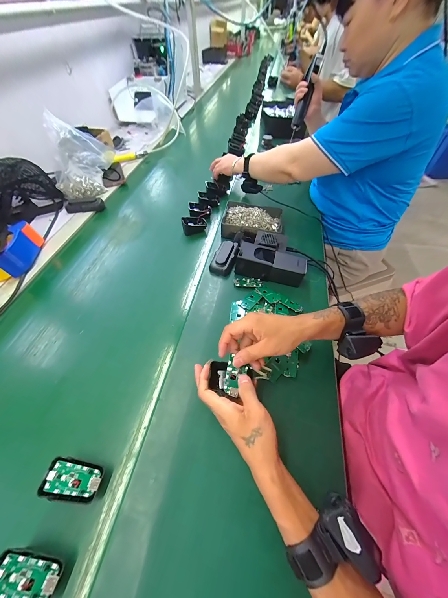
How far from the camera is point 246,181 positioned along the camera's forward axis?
708 millimetres

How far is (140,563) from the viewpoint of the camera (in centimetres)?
27.9

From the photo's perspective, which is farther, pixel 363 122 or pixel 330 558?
pixel 363 122

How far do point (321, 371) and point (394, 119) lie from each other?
56.3 centimetres

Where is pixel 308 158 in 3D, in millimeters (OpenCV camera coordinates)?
(211, -349, 563)

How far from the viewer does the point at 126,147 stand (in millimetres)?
1022

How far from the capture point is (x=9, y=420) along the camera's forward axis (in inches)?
19.51

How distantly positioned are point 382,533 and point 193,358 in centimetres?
38.8

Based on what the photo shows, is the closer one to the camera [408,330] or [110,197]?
[408,330]

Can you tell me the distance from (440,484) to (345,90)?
1.647m

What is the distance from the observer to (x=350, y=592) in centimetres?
22.3

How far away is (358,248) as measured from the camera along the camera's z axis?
0.715 metres

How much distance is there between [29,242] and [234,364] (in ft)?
1.991

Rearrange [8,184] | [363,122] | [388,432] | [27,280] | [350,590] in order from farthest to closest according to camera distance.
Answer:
[8,184] > [27,280] > [363,122] > [388,432] > [350,590]

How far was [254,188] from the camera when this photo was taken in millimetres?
699

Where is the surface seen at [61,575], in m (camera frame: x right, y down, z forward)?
(-0.185, 0.315, 0.258)

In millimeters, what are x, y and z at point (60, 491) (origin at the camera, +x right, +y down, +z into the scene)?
(-210, 248, 291)

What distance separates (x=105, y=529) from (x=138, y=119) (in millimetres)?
1592

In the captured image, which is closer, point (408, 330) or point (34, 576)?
point (34, 576)

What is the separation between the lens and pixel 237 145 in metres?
0.984

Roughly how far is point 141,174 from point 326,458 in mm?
1100

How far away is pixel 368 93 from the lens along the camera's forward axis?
491 millimetres

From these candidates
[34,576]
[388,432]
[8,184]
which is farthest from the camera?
[8,184]
